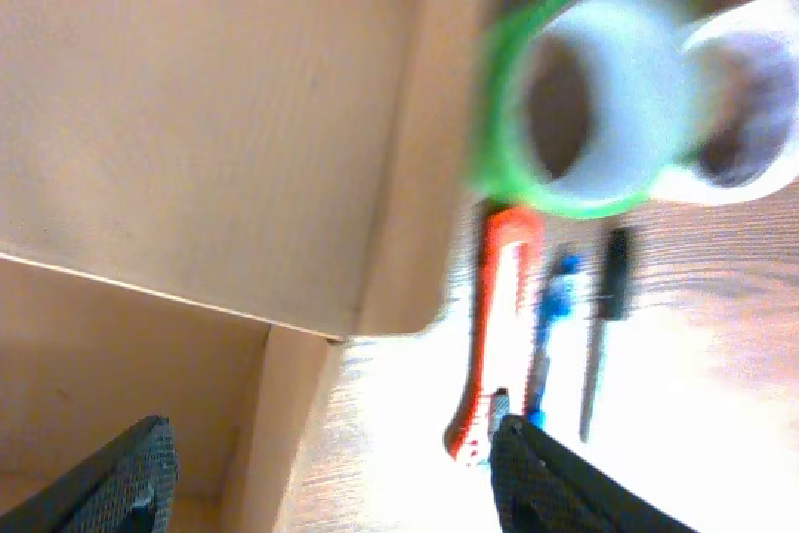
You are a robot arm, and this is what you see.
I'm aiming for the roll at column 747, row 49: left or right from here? right
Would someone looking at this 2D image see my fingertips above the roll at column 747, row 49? no
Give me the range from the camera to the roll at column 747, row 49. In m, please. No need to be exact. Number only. 0.25
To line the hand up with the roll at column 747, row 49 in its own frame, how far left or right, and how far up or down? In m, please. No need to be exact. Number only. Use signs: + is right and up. [0.21, 0.07]
